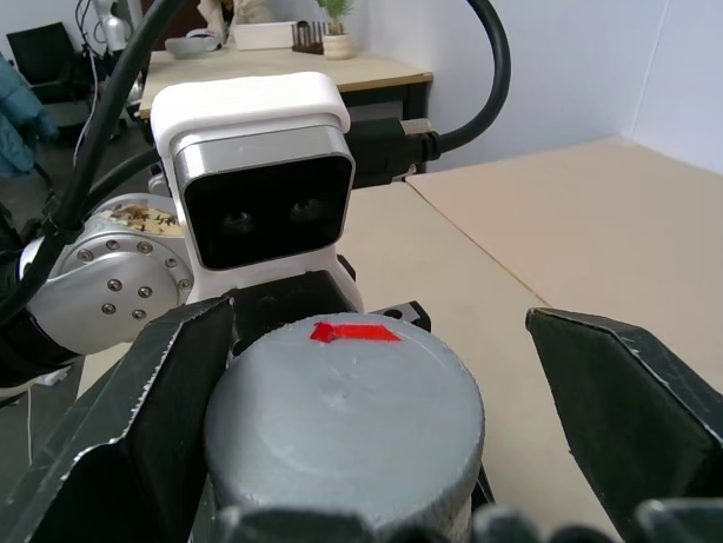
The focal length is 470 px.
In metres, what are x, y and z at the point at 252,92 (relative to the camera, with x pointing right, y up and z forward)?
(-0.027, 0.044, 0.113)

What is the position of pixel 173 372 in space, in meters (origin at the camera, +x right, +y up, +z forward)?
(-0.027, -0.015, 0.066)

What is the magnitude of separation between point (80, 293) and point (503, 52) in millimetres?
173

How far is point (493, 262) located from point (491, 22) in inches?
13.72

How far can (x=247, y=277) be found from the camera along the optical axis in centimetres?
13.6

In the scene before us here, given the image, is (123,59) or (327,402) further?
(123,59)

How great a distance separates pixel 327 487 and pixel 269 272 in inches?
3.24

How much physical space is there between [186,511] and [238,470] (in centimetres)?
1.2

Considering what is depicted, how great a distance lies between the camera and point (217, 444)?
0.231ft

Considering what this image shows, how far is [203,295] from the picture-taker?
14.0 cm

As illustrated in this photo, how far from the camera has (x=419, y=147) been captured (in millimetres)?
141

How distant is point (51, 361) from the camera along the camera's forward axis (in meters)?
0.195

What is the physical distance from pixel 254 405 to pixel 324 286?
0.066 m

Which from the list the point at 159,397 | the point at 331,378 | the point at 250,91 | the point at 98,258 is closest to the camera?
the point at 159,397

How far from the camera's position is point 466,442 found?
0.241 feet

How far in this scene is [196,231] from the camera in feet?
0.373

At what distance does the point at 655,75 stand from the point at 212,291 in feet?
2.578

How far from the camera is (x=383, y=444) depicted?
0.072 m

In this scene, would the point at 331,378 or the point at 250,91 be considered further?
the point at 250,91

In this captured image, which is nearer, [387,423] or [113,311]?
[387,423]

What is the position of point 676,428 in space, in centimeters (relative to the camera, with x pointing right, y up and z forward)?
(4.2, -2.1, 6.2)

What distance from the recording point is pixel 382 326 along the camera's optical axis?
0.313ft

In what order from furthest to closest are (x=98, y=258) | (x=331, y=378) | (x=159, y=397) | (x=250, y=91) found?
(x=98, y=258), (x=250, y=91), (x=331, y=378), (x=159, y=397)
